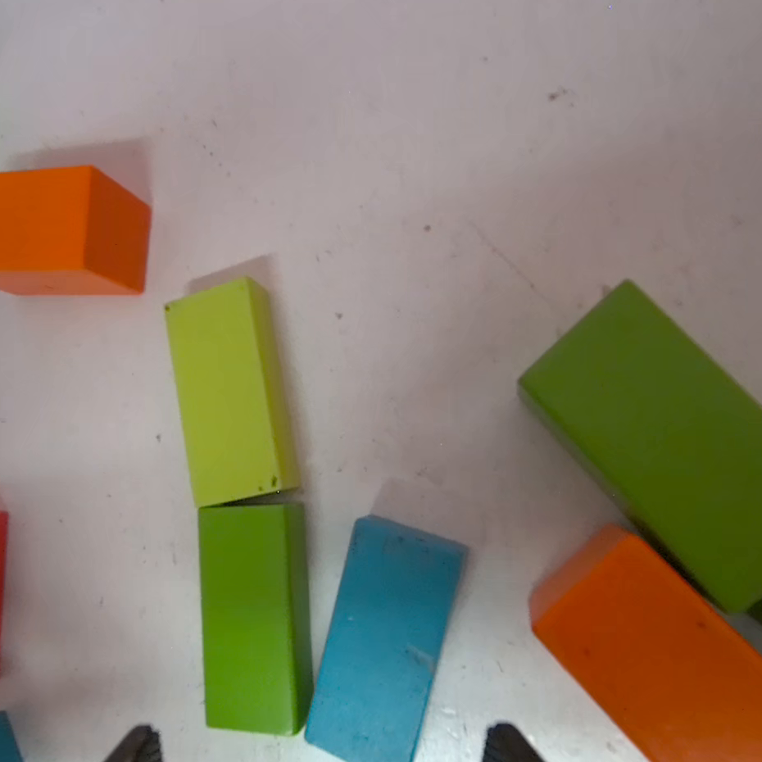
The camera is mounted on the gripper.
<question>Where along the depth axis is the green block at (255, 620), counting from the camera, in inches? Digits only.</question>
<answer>6.2</answer>
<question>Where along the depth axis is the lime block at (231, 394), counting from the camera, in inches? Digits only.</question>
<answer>6.3</answer>
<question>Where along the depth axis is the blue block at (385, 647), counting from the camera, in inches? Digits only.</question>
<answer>5.8</answer>
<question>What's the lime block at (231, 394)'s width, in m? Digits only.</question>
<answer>0.032</answer>
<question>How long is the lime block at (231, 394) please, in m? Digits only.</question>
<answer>0.059</answer>
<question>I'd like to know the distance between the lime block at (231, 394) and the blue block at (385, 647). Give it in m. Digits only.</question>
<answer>0.079</answer>
